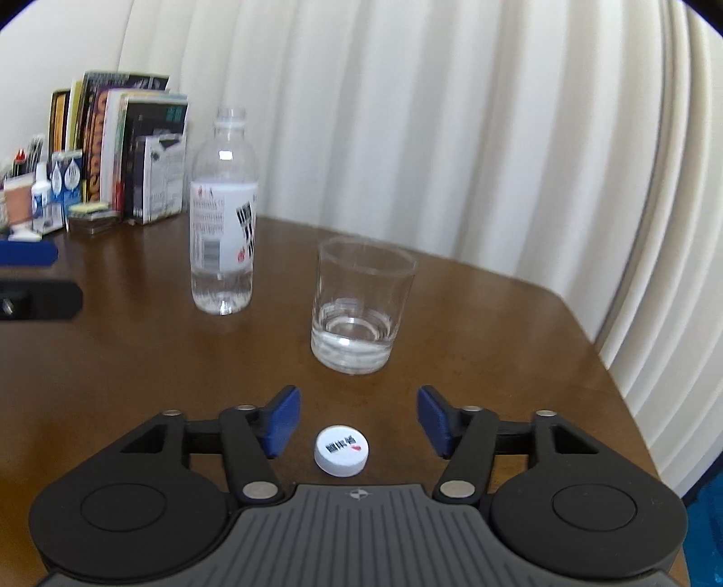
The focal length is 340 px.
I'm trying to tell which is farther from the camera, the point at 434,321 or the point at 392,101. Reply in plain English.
Of the point at 434,321 and the point at 392,101, the one sitting further away is the point at 392,101.
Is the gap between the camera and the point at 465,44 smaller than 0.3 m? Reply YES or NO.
NO
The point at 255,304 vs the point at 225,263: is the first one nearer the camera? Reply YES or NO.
NO
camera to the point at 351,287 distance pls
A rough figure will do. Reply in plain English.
The point at 351,287 sits 0.22 m from the camera.
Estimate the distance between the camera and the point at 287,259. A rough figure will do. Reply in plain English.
The point at 287,259 has a depth from the camera of 0.43 m.
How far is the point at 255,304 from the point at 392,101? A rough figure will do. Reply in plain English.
Measured in 3D, the distance from the point at 255,304 to the point at 392,101 is 0.45 m.
